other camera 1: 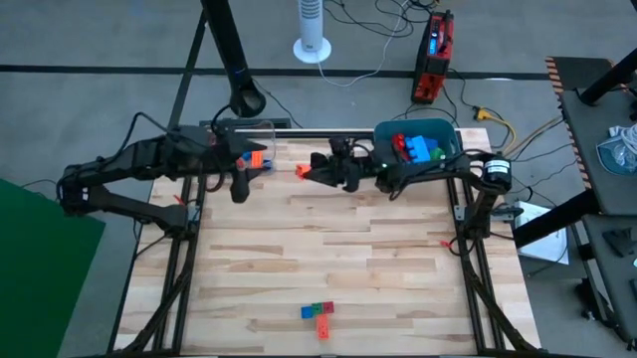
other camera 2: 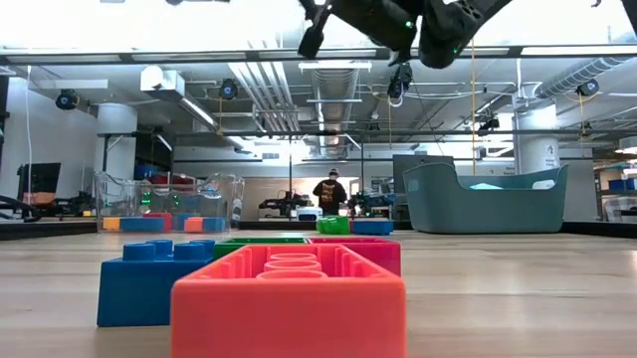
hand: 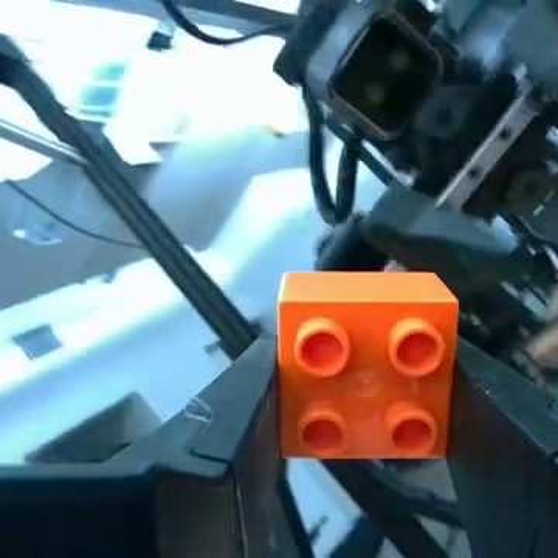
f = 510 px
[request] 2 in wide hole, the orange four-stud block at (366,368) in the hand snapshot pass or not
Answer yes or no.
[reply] yes
